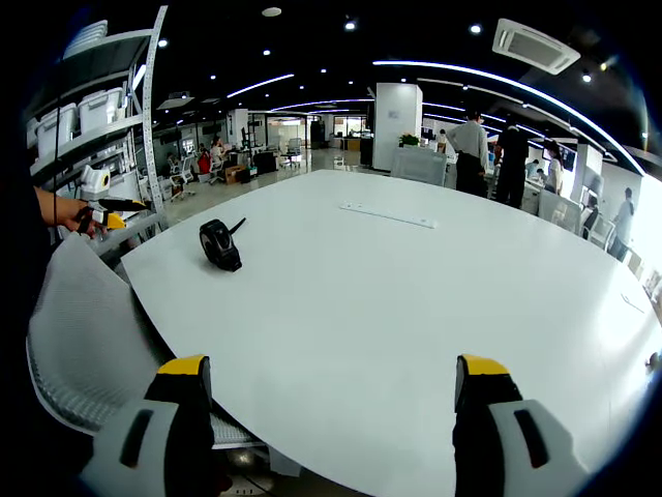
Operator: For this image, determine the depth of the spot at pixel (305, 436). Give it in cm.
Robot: 15.6 centimetres.
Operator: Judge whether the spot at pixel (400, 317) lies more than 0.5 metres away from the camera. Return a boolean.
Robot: False
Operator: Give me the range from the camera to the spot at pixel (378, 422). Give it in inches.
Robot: 6.7 inches.
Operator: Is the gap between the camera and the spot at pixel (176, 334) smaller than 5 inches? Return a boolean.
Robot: False
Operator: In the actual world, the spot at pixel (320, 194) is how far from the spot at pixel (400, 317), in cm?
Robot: 63.0 centimetres.
